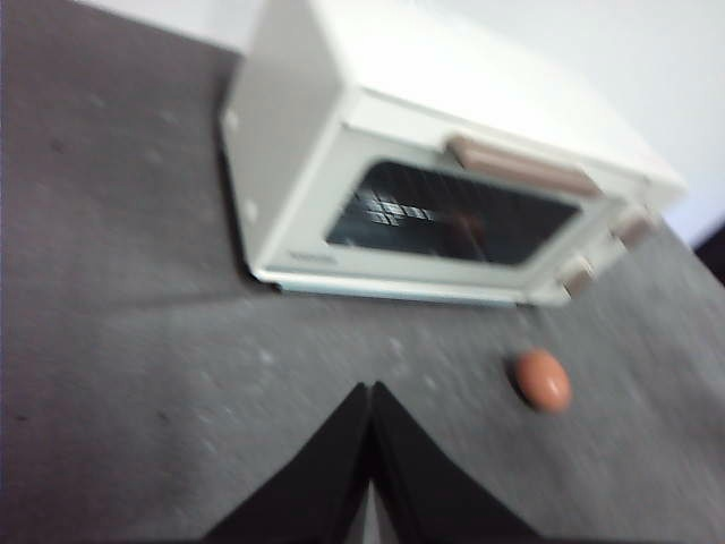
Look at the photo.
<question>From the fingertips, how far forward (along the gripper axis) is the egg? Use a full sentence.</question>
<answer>The forward distance from the fingertips along the gripper's pointing direction to the egg is 308 millimeters.</answer>
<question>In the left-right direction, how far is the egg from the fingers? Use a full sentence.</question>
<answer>The lateral move that lines the hand up with the egg is 157 millimeters right.</answer>
